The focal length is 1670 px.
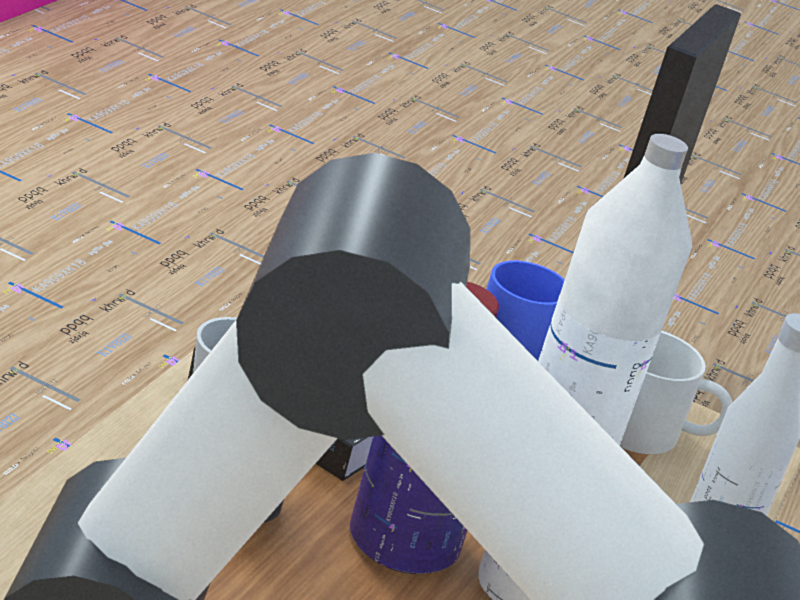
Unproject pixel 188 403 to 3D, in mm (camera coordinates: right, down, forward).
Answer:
(-110, 54, 869)

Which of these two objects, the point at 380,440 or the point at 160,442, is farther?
the point at 380,440

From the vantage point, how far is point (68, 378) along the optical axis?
266.2 cm

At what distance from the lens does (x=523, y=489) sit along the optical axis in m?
0.763

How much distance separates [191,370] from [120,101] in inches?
88.68

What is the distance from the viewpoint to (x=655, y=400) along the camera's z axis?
1.461 meters

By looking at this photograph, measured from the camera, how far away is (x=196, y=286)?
9.824ft

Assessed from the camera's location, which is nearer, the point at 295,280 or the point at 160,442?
the point at 295,280

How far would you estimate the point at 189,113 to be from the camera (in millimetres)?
3602

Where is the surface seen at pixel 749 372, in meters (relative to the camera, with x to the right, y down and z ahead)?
(0.669, 0.139, 3.193)

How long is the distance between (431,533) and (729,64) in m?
3.652

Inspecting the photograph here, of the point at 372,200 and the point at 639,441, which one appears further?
the point at 639,441

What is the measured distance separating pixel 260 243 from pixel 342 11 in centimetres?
132.7

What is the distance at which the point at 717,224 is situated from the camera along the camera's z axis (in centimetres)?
374.2

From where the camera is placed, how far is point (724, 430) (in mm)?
1309

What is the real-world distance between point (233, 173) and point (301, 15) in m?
0.965

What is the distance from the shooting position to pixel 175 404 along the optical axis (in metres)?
0.881
